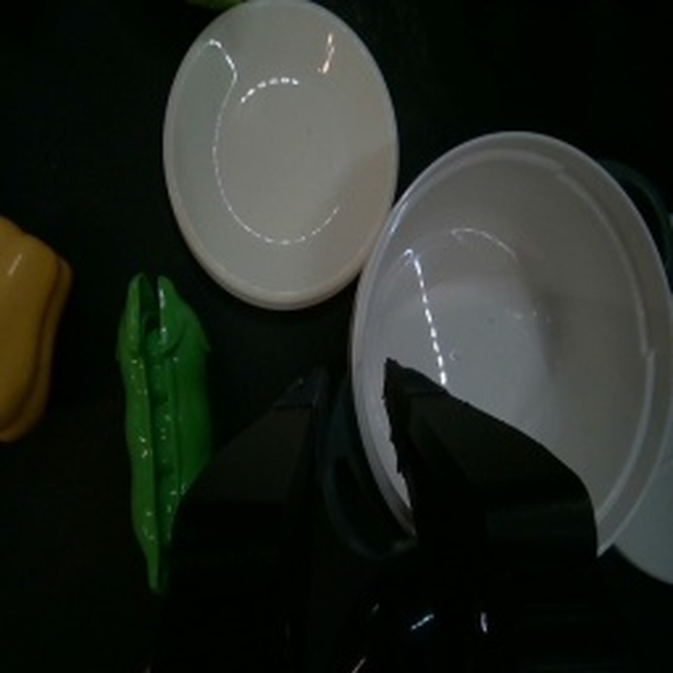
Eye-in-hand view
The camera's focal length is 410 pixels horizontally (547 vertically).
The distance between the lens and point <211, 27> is 6.6 in.
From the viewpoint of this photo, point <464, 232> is 6.8 in away.
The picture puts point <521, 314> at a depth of 7.1 in.
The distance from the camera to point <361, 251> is 6.9 in.
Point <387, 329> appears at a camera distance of 6.8 in.
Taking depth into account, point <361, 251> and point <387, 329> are 1.1 in apart.
